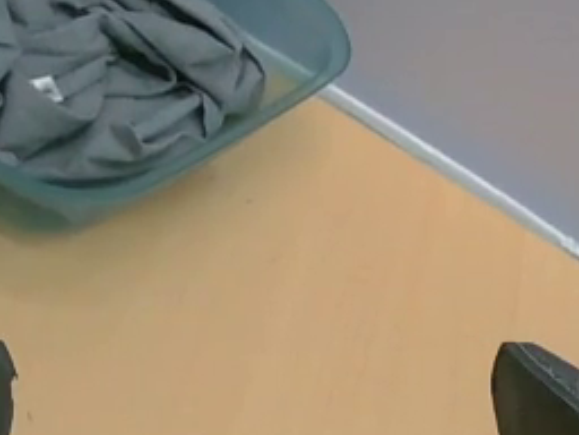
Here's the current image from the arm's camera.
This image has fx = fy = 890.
The distance between the lens and the spot at pixel x=200, y=44 is 631 mm.
Ranking the spot at pixel x=78, y=327 and the basin at x=281, y=14 by depth, the farther comes out as the basin at x=281, y=14.
When the spot at pixel x=102, y=155 and the spot at pixel x=577, y=415 are compared by camera distance, the farther is the spot at pixel x=102, y=155.
